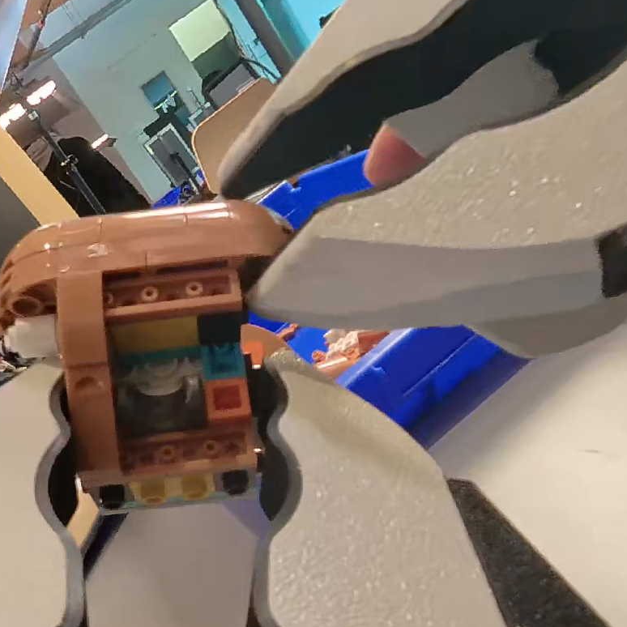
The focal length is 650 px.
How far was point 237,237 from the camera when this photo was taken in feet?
0.396

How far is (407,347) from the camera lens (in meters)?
0.324

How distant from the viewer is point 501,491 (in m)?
0.276

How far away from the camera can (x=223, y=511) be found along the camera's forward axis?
14.63 inches

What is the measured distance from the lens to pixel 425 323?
0.369 feet

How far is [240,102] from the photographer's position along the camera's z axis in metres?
2.144

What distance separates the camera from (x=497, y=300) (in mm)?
105

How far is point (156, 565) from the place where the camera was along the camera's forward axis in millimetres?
356

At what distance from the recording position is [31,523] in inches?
3.02
